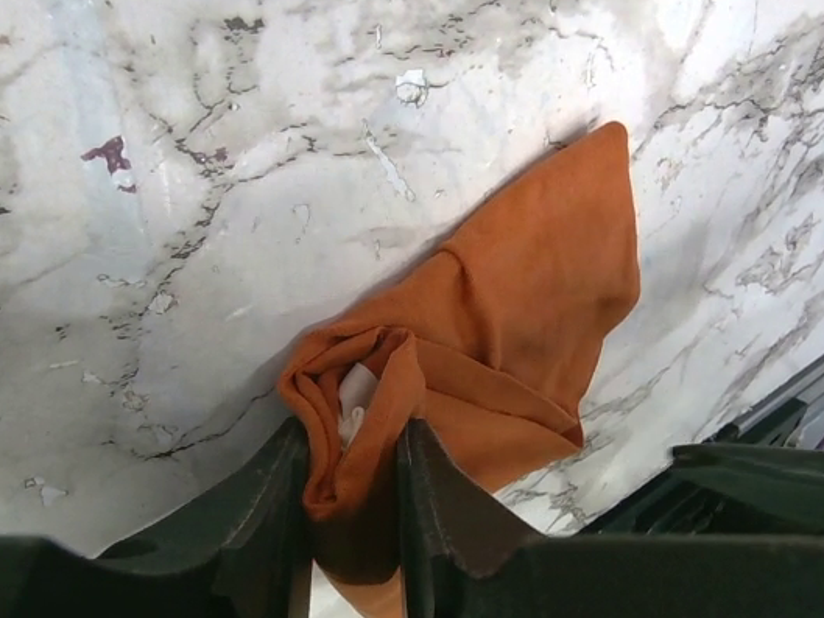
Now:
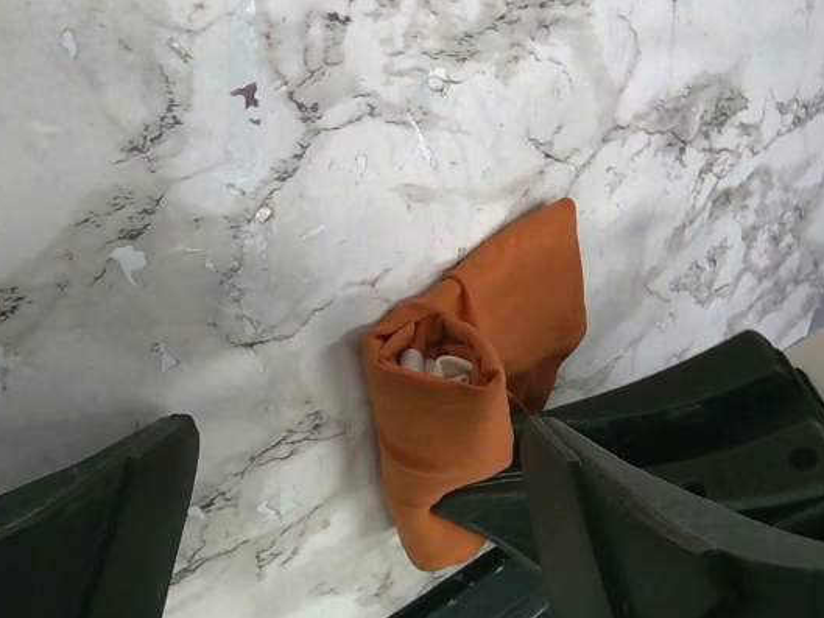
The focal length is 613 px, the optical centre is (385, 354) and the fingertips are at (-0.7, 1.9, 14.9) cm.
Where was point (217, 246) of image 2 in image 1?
[97, 354]
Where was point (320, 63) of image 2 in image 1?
[221, 92]
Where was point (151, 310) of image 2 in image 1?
[13, 445]
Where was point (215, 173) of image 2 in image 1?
[77, 266]
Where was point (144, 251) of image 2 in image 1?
out of view
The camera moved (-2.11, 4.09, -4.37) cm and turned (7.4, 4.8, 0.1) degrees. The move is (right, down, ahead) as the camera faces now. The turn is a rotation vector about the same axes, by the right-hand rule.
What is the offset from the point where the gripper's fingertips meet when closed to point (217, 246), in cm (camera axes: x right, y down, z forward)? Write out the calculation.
Match in image 1: (97, 354)
Lens distortion: small
Without the rotation = (97, 354) rotated by (-7.4, -4.8, -0.1) degrees = (29, 436)
Disparity in y = 436 - 246 = 190 px
Pixels from centre = 436 - 354 = 82 px
Depth = (focal length · move down - pixels from centre · move ahead) / disparity = (613 · 4.09 - 82 · (-4.37)) / 190 = (2507.17 - (-358.34)) / 190 = 2865.51 / 190 = 15.1 cm
Right of the camera = (x - centre x) · depth / focal length = (217 - 385) · 15.1 / 613 = -4.1 cm
Down from the camera = (y - centre y) · depth / focal length = (246 - 354) · 15.1 / 613 = -2.7 cm
From the fingertips = (right, down, depth) - fingertips = (-4.1, -2.7, 15.1) - (-0.7, 1.9, 14.9) = (-3.4, -4.6, 0.2) cm
Between the fingers? no
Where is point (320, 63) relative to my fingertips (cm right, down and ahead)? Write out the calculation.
Match in image 1: (221, 92)
Lens distortion: small
Without the rotation = (221, 92) rotated by (-7.4, -4.8, -0.1) degrees = (173, 176)
Disparity in x = 173 - 320 = -147 px
Pixels from centre = 173 - 385 = -212 px
Depth = (focal length · move right - pixels from centre · move ahead) / disparity = (613 · (-2.11) - (-212) · (-4.37)) / (-147) = (-1293.43 - 926.44) / (-147) = -2219.87 / (-147) = 15.1 cm
Right of the camera = (x - centre x) · depth / focal length = (320 - 385) · 15.1 / 613 = -1.6 cm
Down from the camera = (y - centre y) · depth / focal length = (63 - 354) · 15.1 / 613 = -7.2 cm
From the fingertips = (right, down, depth) - fingertips = (-1.6, -7.2, 15.1) - (-0.7, 1.9, 14.9) = (-0.9, -9.1, 0.2) cm
Between the fingers? no
